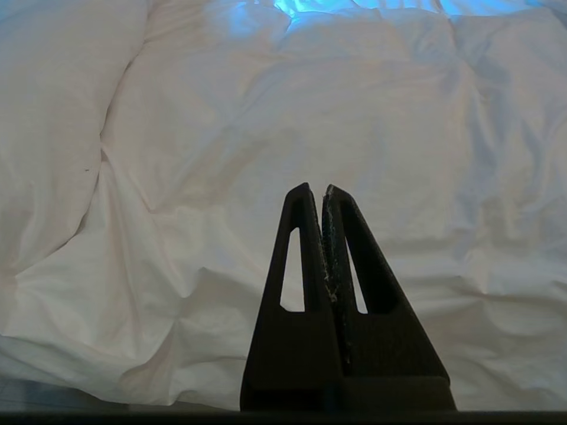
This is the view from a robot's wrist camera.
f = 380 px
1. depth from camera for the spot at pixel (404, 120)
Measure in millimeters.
Around 429 millimeters.
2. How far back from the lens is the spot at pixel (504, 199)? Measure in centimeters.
Around 38.6 centimeters.
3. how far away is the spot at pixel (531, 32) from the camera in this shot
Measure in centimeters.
Around 56.8 centimeters.
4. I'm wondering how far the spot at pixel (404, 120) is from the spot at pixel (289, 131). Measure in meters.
Around 0.133 meters.
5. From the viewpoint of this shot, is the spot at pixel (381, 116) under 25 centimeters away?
No.
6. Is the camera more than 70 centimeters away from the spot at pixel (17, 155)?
No.
